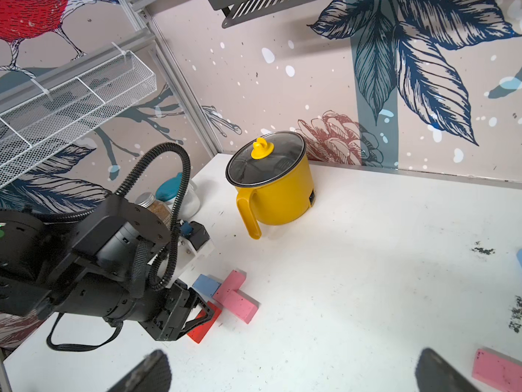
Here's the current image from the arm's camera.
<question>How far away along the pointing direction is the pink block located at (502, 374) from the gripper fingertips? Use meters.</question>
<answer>Around 0.112m to go.</answer>
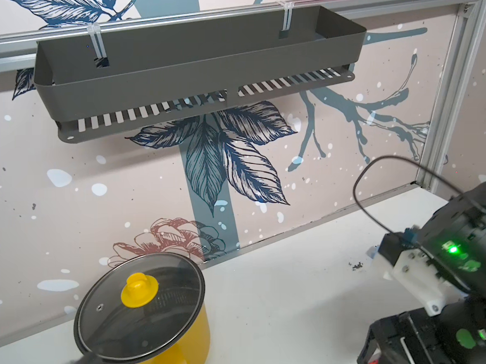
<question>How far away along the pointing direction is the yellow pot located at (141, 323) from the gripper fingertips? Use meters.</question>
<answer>Around 0.183m to go.</answer>
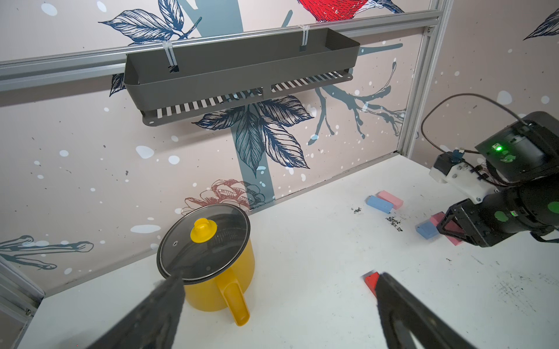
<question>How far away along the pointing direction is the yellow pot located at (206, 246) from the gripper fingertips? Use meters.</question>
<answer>Around 0.193m to go.</answer>
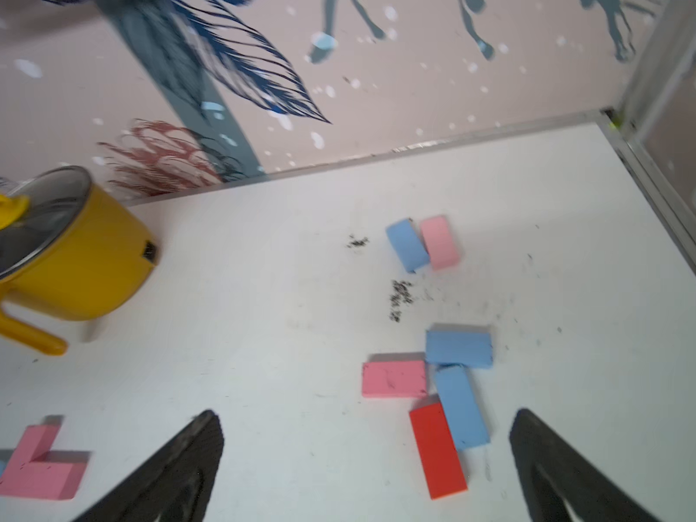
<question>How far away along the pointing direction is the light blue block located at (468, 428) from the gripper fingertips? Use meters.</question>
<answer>Around 0.098m to go.</answer>
